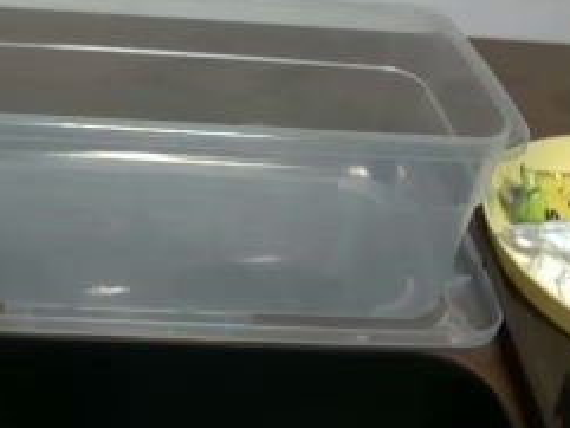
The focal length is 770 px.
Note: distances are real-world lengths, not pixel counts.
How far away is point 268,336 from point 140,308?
0.054 meters

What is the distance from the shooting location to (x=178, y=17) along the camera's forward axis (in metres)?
0.369

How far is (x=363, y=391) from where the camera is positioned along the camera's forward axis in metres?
0.289

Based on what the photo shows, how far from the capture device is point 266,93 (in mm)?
398

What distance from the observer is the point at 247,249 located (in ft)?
1.008

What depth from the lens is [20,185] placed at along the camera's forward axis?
0.885 ft

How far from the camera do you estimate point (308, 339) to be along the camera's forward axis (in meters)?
0.327

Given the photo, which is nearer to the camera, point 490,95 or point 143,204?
point 143,204

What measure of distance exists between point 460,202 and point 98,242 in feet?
0.446

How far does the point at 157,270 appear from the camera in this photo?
307 mm

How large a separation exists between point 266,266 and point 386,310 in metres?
0.059

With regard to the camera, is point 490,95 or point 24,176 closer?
point 24,176

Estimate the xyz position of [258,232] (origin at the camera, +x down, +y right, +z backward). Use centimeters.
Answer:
(0.7, -1.1, -30.4)

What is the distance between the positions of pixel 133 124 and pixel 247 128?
0.040m

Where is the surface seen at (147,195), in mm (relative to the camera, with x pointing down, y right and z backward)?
(-7, -51, -280)

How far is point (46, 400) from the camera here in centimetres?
27.2

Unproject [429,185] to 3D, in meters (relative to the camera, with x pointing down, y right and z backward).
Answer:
(-0.011, 0.051, -0.284)

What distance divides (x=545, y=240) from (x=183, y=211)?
0.169 metres

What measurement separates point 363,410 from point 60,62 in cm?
22.4

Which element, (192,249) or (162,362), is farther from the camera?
(192,249)

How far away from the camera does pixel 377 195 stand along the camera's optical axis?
0.957ft
